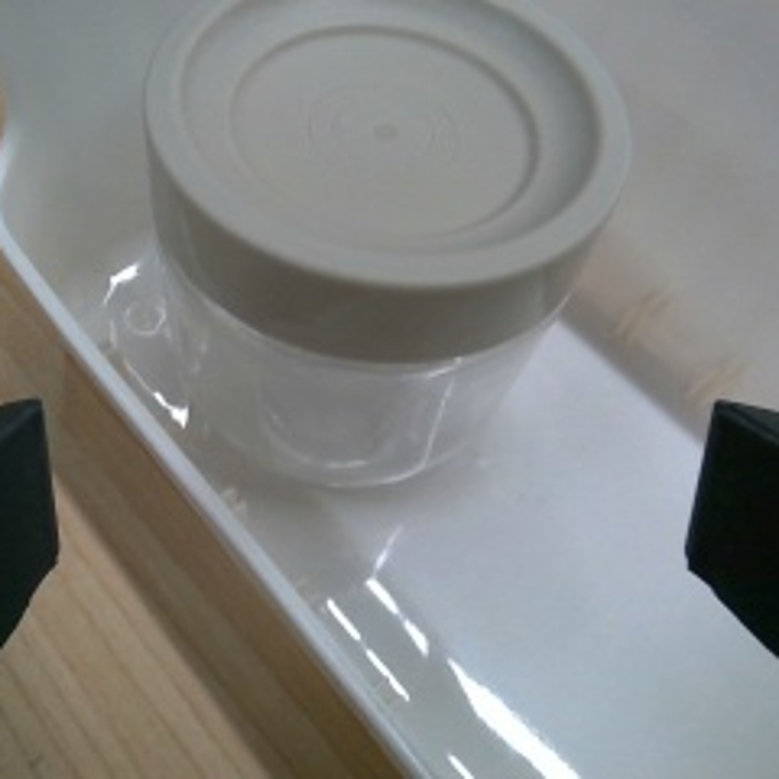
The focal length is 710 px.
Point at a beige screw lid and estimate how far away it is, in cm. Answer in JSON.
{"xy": [387, 137], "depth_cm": 11.8}
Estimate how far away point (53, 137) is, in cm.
16.1
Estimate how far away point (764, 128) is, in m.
0.152
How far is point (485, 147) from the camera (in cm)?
11.8
